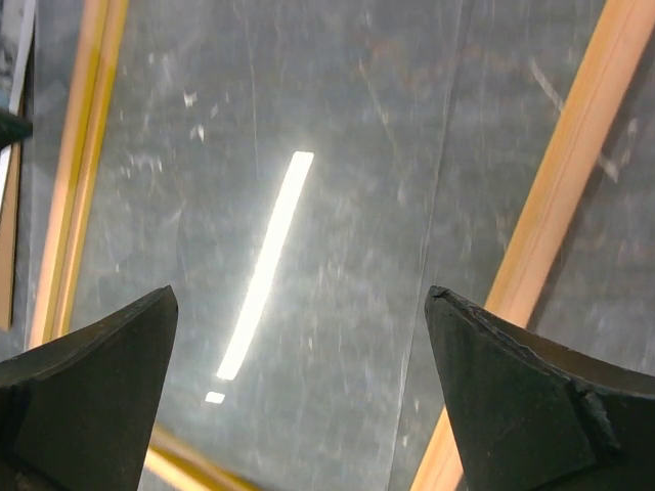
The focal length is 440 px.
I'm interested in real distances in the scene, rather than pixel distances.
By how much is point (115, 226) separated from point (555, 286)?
301 millimetres

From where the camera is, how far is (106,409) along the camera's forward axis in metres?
0.094

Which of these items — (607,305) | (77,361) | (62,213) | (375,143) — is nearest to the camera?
(77,361)

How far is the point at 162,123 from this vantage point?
0.309 metres

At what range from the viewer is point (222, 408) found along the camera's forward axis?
31.0cm

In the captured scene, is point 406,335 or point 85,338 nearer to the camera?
point 85,338

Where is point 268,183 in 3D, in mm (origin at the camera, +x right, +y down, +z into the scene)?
(-38, -40, 282)

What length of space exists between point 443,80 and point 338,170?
0.246 feet

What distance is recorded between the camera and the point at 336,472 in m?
0.281

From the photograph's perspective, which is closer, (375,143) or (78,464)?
(78,464)

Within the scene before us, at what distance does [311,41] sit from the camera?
0.264 meters

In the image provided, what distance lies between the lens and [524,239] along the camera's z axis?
0.739ft

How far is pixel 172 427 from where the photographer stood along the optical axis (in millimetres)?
329

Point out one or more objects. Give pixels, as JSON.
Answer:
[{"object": "clear sheet", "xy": [303, 205]}]

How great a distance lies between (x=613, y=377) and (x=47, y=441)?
0.097 metres

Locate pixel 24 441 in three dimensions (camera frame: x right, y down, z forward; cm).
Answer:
(-4.8, 3.1, 6.6)

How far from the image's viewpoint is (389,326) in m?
0.261

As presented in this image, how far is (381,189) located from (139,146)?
185 mm
